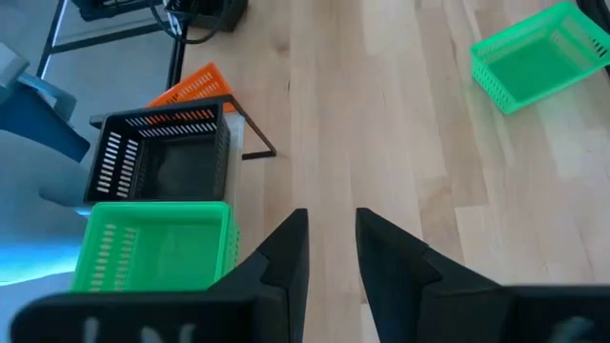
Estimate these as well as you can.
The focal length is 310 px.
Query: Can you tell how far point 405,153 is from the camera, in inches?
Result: 18.8 inches.
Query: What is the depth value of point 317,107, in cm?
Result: 54.1 centimeters.
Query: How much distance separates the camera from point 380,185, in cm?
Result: 47.0 centimeters.
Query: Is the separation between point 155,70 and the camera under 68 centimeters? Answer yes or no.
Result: No.
